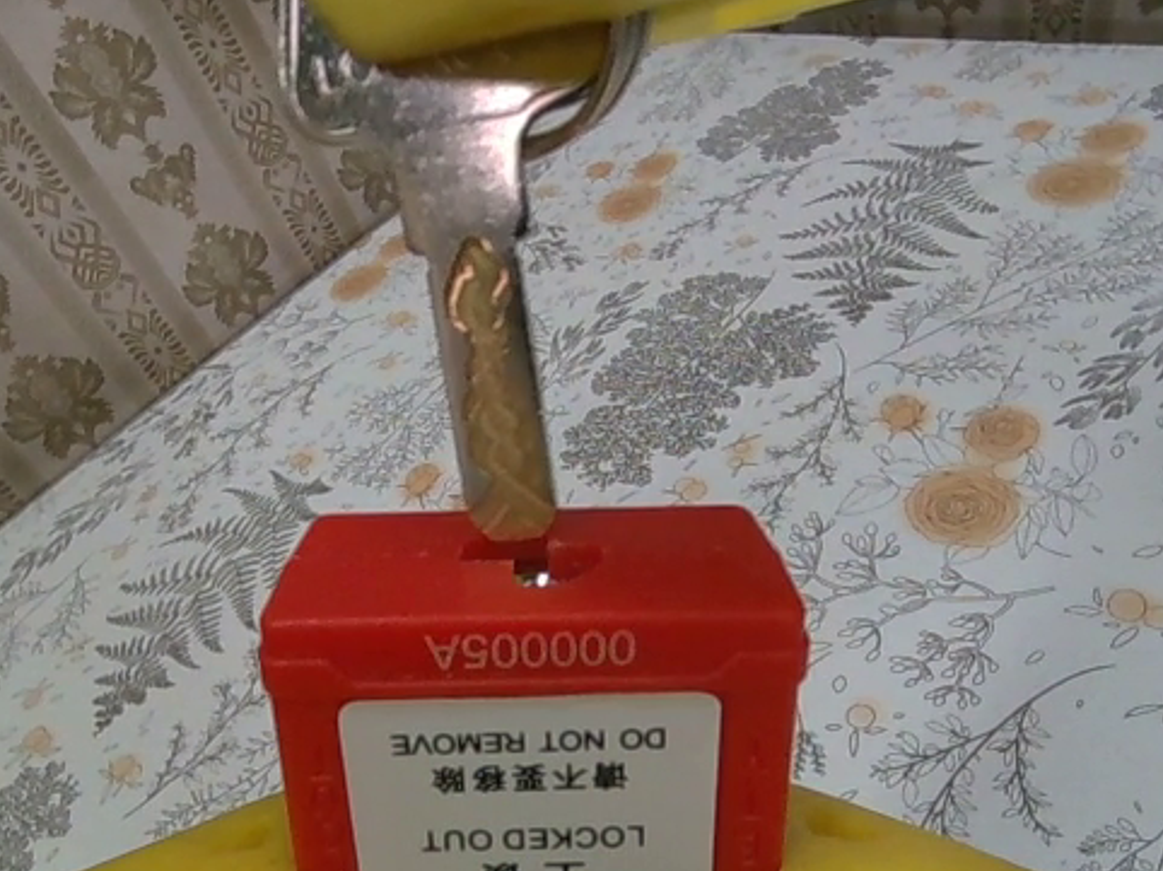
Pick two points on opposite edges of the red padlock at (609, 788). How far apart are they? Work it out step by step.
True size ≈ 3.7 cm
Edges: (288, 788), (787, 788)
Size in pixels = 787 − 288 = 499 px
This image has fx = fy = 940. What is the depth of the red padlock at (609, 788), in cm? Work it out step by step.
Depth = focal length × true size ÷ size in pixels = 940 × 3.7 ÷ 499 = 7.0 cm
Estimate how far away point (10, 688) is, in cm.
45.3
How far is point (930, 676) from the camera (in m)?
0.31
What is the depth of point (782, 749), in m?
0.07
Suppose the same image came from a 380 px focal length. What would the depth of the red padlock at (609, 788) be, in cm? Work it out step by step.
Depth = focal length × true size ÷ size in pixels = 380 × 3.7 ÷ 499 = 2.8 cm
